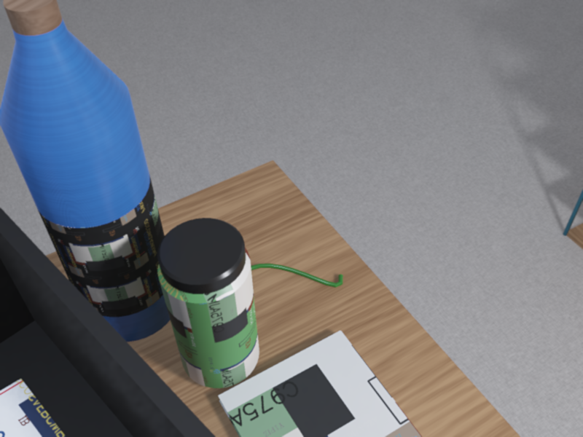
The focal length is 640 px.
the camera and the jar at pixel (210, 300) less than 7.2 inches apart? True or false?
False.

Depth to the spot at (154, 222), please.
20.3 inches.

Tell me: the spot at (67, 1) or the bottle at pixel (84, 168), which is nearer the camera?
The bottle at pixel (84, 168).

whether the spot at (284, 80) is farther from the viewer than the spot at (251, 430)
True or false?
True.

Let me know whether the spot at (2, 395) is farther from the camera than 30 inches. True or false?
False.

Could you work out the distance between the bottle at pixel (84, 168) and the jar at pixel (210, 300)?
4.9 inches.

